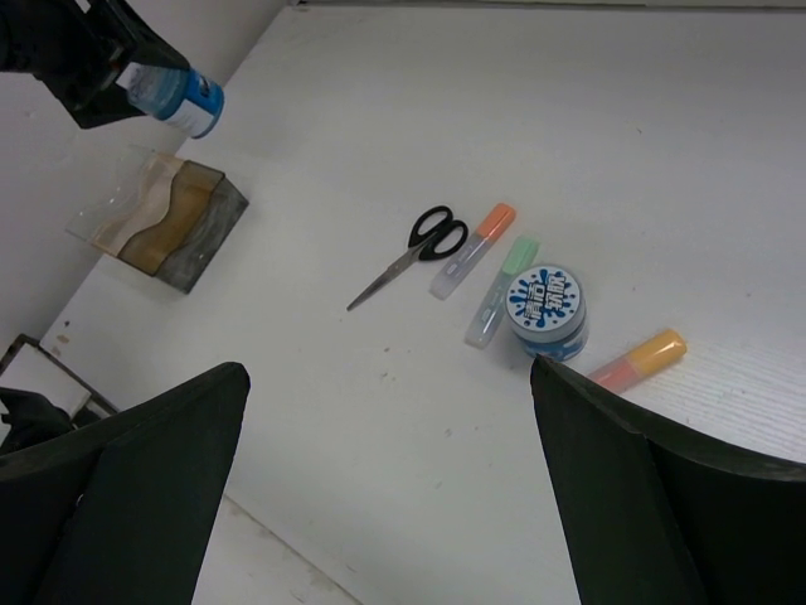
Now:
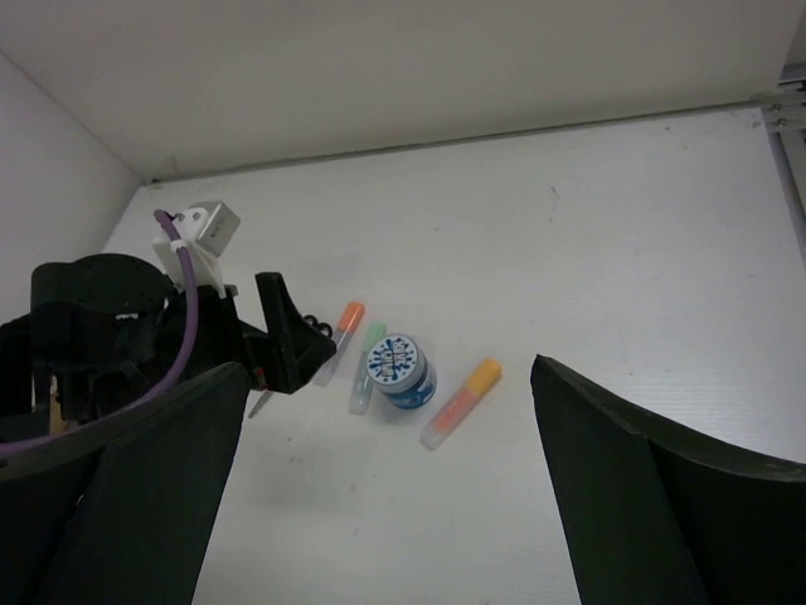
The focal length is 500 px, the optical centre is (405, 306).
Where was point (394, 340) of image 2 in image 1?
[552, 274]
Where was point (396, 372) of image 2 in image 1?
[544, 317]
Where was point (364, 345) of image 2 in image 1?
[505, 264]
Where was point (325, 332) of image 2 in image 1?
[458, 232]
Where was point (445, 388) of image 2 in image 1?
[597, 351]
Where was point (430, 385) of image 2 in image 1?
[580, 341]
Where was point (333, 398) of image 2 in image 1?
[449, 318]
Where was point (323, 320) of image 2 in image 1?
[459, 218]
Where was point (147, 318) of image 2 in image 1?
moved
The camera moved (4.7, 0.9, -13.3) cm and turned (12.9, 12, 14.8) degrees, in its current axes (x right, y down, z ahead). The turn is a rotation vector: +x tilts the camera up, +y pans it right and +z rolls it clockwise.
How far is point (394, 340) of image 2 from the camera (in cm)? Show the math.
Same point in image 1: (552, 274)
Lens distortion: small
With the camera's turn undone = (552, 274) rotated by (-12.9, -12, -14.8) degrees = (446, 363)
Parallax in x = 446 - 394 = 52 px
Pixels from centre = 446 - 405 = 41 px
Depth = (focal length · move right - pixels from centre · move ahead) / parallax = (500 · 4.7 - 41 · (-13.3)) / 52 = (2350 - (-545.3)) / 52 = 2895.3 / 52 = 55.7 cm
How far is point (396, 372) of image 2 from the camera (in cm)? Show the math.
Same point in image 1: (544, 317)
Lens distortion: small
With the camera's turn undone = (544, 317) rotated by (-12.9, -12, -14.8) degrees = (451, 406)
Parallax in x = 451 - 396 = 55 px
Pixels from centre = 451 - 405 = 46 px
Depth = (focal length · move right - pixels from centre · move ahead) / parallax = (500 · 4.7 - 46 · (-13.3)) / 55 = (2350 - (-611.8)) / 55 = 2961.8 / 55 = 53.9 cm
